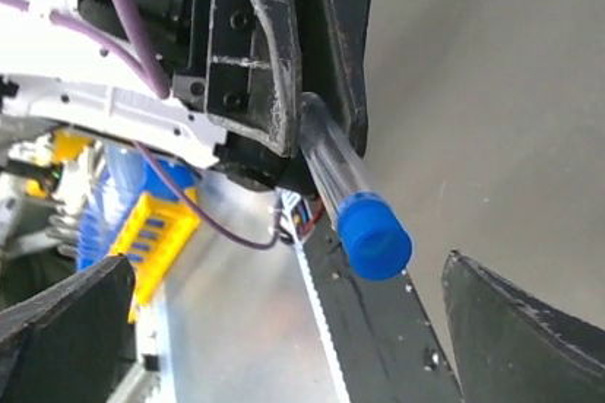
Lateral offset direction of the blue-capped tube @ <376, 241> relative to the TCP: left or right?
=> right
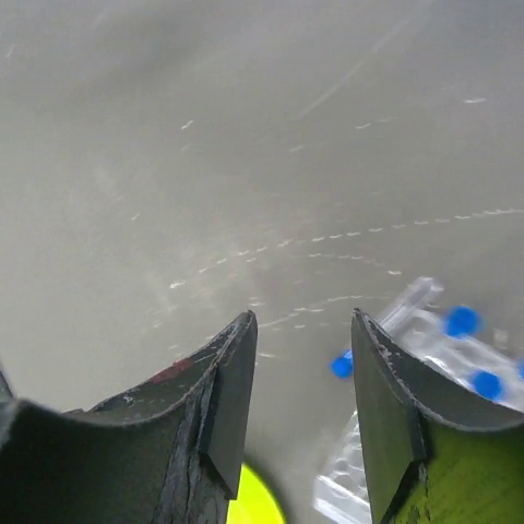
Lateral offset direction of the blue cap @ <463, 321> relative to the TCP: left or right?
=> right
